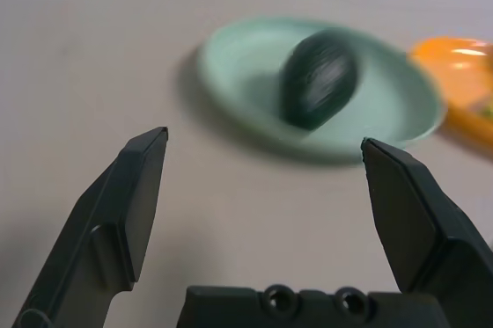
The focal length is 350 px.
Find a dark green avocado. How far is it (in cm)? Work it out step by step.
Position in the image: (320, 73)
Endpoints: (292, 124), (343, 38)
Apparent size = √((343 - 292)² + (124 - 38)²) = 100 px
True size ≈ 7.1 cm
Distance = focal length × true size / apparent size = 350 × 7.1 / 100 = 24.9 cm
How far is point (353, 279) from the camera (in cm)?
17.2
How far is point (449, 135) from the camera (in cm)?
26.0
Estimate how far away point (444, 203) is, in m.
0.086
